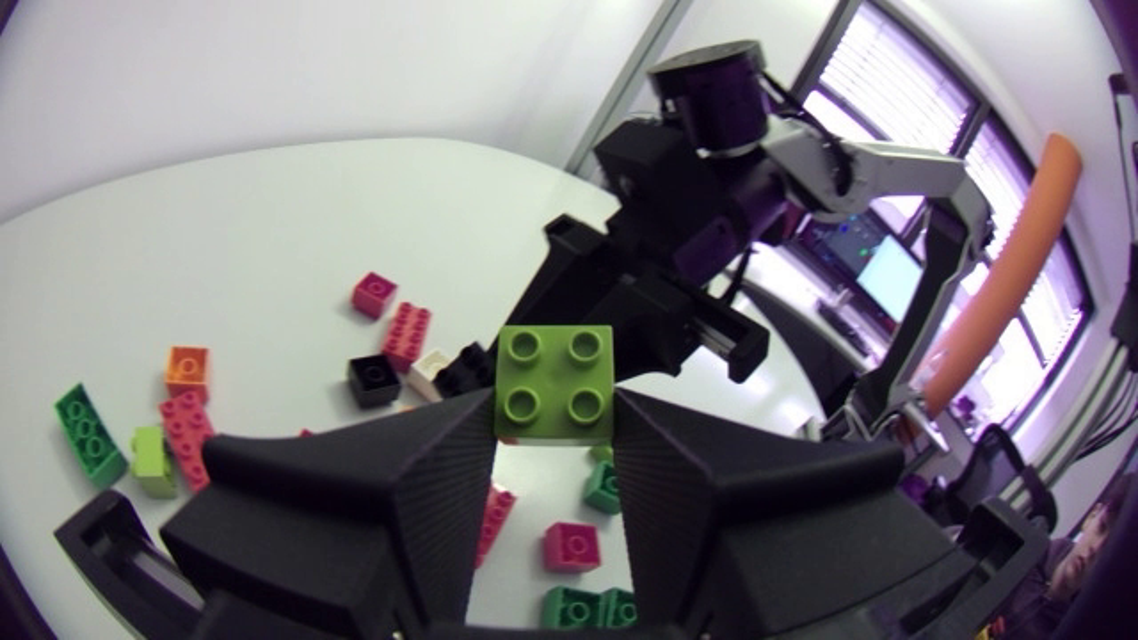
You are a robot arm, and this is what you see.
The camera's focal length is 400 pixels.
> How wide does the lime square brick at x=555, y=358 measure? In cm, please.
3.1
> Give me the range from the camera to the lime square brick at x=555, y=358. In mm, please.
110
